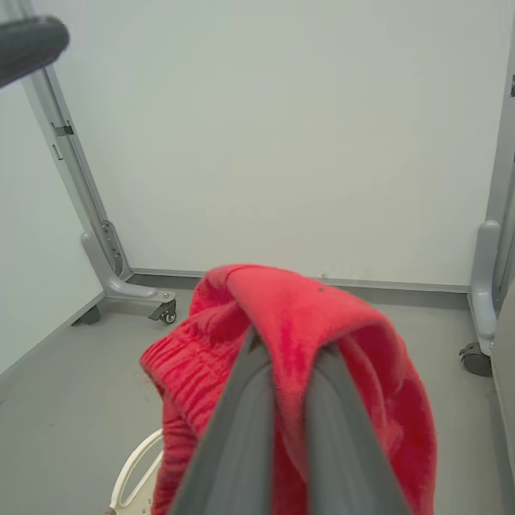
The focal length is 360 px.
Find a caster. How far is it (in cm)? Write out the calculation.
Location: (476, 361)
Edges: (465, 347), (488, 376)
Size in pixels = √((488 - 465)² + (376 - 347)²) = 37 px
Actual size ≈ 6.6 cm
Distance = focal length × actual size / size in pixels = 360 × 6.6 / 37 = 64.2 cm
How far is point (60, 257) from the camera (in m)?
0.853
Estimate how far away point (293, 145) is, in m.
0.767
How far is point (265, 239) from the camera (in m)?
0.904
